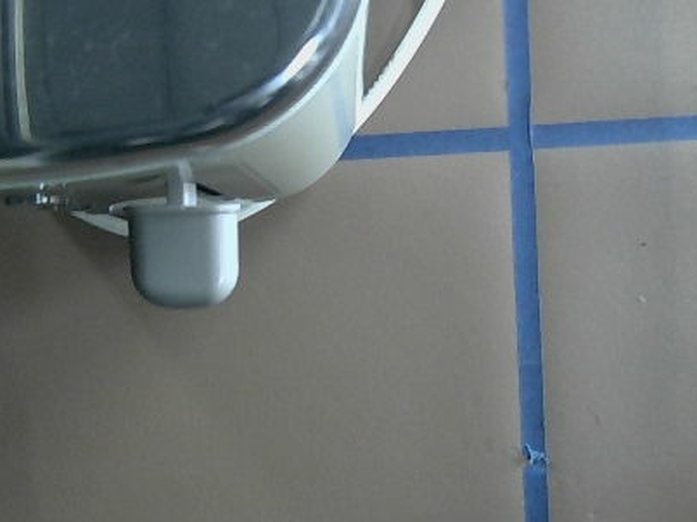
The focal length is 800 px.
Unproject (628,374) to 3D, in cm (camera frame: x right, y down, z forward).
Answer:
(11.9, 4.8, 34.1)

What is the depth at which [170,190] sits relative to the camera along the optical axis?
0.200 metres

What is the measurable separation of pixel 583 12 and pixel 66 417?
10.96 inches

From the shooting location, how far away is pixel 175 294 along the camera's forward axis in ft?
0.668

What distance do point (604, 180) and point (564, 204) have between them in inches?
0.77

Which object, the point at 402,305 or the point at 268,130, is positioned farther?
the point at 402,305

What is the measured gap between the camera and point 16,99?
0.157 m

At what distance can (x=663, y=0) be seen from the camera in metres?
0.340

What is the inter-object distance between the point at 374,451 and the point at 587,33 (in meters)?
0.198

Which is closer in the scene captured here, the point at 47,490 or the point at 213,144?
the point at 213,144

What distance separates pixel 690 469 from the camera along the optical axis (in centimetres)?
34.1

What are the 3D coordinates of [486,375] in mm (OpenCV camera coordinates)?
(59, 49, 342)

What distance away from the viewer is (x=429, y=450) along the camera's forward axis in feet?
1.121

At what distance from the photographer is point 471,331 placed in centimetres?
34.1

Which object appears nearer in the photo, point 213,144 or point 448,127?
point 213,144

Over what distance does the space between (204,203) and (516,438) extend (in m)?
0.196

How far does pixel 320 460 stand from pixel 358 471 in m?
0.017

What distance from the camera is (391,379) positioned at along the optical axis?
1.122 ft

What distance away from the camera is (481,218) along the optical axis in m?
0.341

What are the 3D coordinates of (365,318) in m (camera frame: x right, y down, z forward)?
(0.007, 0.025, 0.342)

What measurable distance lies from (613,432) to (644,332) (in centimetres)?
4.5
